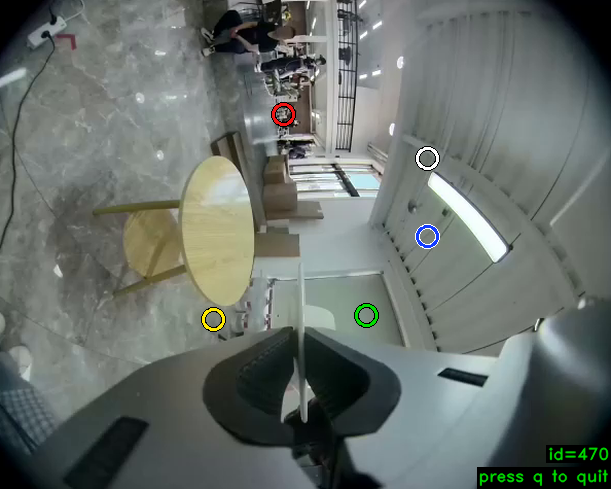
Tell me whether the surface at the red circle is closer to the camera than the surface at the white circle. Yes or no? No.
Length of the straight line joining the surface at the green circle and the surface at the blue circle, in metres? 1.47
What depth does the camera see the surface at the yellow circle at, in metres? 1.35
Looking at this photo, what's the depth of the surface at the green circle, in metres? 2.20
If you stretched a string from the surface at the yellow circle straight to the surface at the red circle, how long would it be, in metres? 9.18
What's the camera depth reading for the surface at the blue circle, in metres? 1.87
